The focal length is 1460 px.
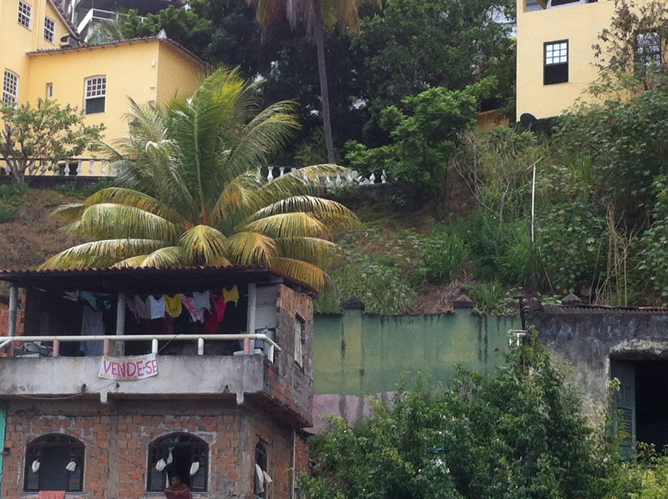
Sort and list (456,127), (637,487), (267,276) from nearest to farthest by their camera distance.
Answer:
(637,487) < (267,276) < (456,127)

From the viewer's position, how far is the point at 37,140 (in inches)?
1798

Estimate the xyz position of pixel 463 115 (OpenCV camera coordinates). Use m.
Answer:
(3.62, -3.73, 40.98)

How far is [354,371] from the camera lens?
31.1 metres

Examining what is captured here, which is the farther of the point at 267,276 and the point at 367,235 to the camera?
the point at 367,235

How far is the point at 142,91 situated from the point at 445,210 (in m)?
12.7

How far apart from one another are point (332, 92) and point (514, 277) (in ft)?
42.4

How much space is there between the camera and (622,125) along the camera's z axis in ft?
122

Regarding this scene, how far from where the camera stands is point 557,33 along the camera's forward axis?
43145 millimetres

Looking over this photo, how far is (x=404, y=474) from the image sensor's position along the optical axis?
65.2 feet

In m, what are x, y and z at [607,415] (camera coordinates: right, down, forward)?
(3.91, 2.37, 20.83)

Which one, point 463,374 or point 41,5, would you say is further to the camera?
point 41,5

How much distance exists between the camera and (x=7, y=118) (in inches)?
1791

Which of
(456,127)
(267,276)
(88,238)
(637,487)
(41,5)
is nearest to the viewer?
(637,487)

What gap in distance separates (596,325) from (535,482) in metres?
6.98

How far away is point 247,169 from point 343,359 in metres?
5.56

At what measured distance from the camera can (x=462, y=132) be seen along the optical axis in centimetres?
4143

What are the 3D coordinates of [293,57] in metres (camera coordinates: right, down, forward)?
(-1.29, -6.18, 47.49)

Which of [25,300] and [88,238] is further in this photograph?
[88,238]

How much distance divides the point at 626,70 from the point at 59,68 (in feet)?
66.8

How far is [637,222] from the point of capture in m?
37.1

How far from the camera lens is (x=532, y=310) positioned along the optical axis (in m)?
25.7

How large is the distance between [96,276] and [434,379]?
7.62 metres
